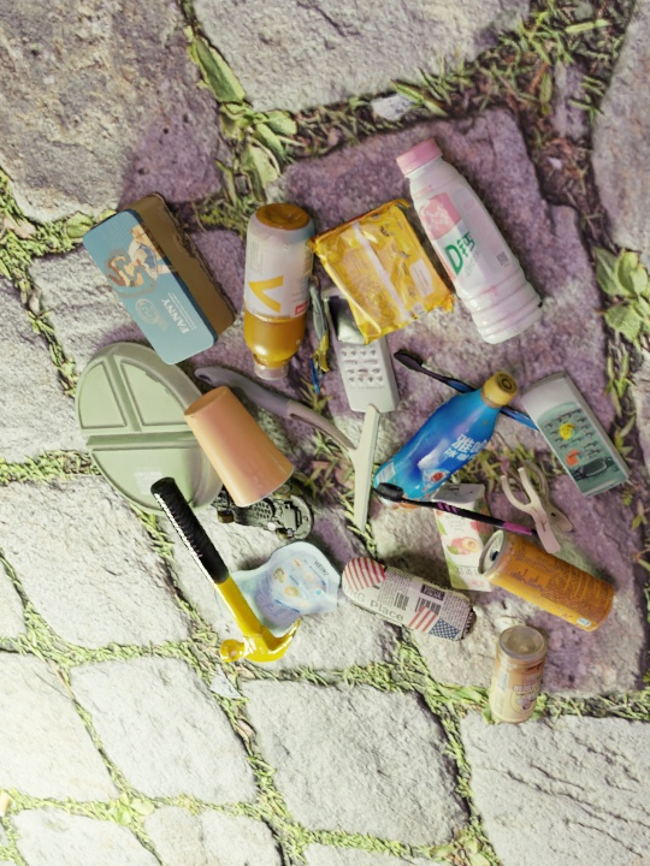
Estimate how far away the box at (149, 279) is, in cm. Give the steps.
Edge pixels: (116, 212), (204, 351)
Physical size ≈ 17.9 cm
Apparent size = √((204 - 116)² + (351 - 212)²) = 165 px
Focal length ≈ 1100 px
Depth = focal length · physical size / apparent size = 1100 · 17.9 / 165 = 119.3 cm
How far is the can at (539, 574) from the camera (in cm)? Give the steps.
Edge pixels: (484, 548), (610, 611)
Physical size ≈ 15.4 cm
Apparent size = √((610 - 484)² + (611 - 548)²) = 141 px
Depth = focal length · physical size / apparent size = 1100 · 15.4 / 141 = 120.1 cm
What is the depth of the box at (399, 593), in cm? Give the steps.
Edge pixels: (341, 574), (472, 625)
Physical size ≈ 16.4 cm
Apparent size = √((472 - 341)² + (625 - 574)²) = 141 px
Depth = focal length · physical size / apparent size = 1100 · 16.4 / 141 = 127.9 cm
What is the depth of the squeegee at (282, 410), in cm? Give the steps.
Edge pixels: (198, 367), (367, 527)
Physical size ≈ 26.3 cm
Apparent size = √((367 - 198)² + (527 - 367)²) = 233 px
Depth = focal length · physical size / apparent size = 1100 · 26.3 / 233 = 124.2 cm
